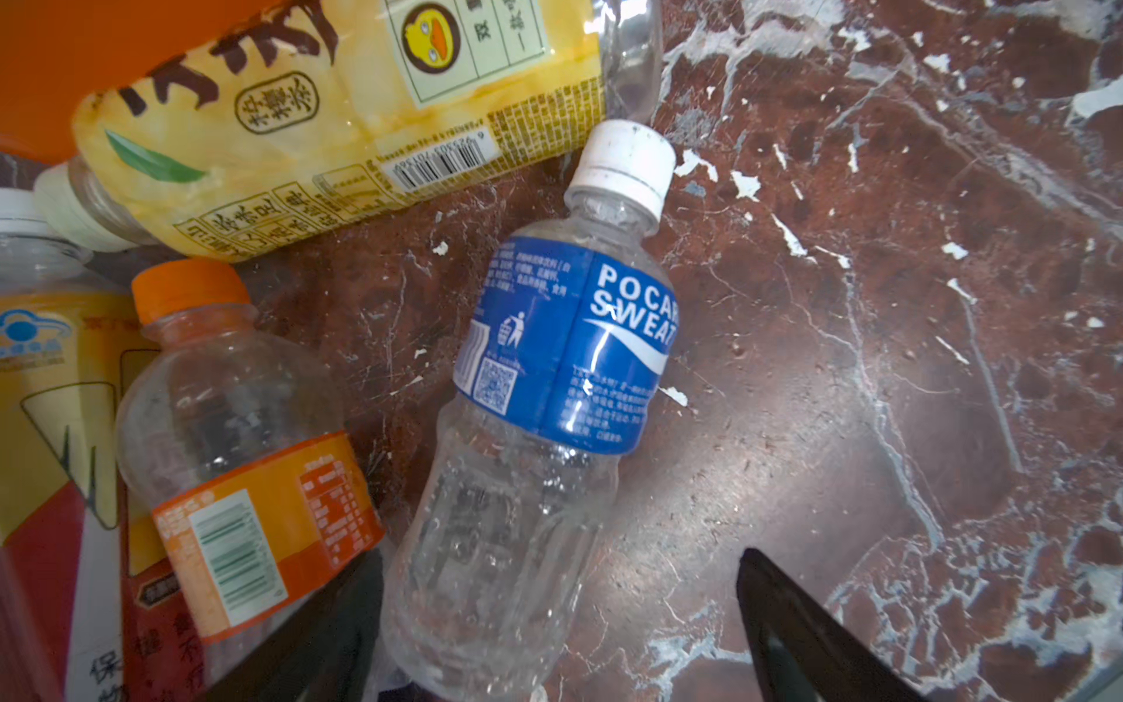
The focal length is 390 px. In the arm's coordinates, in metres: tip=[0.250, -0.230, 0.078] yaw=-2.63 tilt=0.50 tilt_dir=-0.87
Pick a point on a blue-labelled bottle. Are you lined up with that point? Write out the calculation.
Blue-labelled bottle: at (565, 365)
Going straight down, the gripper lands at: (560, 549)
Offset right in the image: about 0.002 m
Offset up in the image: about 0.047 m
Image right, in the arm's axes = (cos(yaw), sin(yaw)) = (cos(-2.63), sin(-2.63)) = (-0.872, -0.490)
Image up, in the arm's axes = (-sin(yaw), cos(yaw)) = (0.490, -0.872)
Move = offset right * image right + offset up * image up = 0.002 * (-0.872, -0.490) + 0.047 * (0.490, -0.872) = (0.021, -0.042) m
New position = tip + move = (0.250, -0.230) + (0.021, -0.042) = (0.271, -0.272) m
Length of the move = sqrt(0.021^2 + (-0.042)^2) = 0.047 m
Lined up (within 0.02 m)? 0.047 >= 0.02, so no
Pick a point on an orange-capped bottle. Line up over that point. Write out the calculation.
Orange-capped bottle: at (237, 438)
Going straight down, the gripper lands at: (560, 549)
Offset right in the image: about -0.099 m
Offset up in the image: about 0.027 m
Image right, in the arm's axes = (cos(yaw), sin(yaw)) = (cos(-2.63), sin(-2.63)) = (-0.872, -0.490)
Image up, in the arm's axes = (-sin(yaw), cos(yaw)) = (0.490, -0.872)
Move = offset right * image right + offset up * image up = -0.099 * (-0.872, -0.490) + 0.027 * (0.490, -0.872) = (0.100, 0.025) m
New position = tip + move = (0.250, -0.230) + (0.100, 0.025) = (0.350, -0.205) m
Length of the move = sqrt(0.100^2 + 0.025^2) = 0.103 m
Already lined up (within 0.02 m)? 0.103 >= 0.02, so no
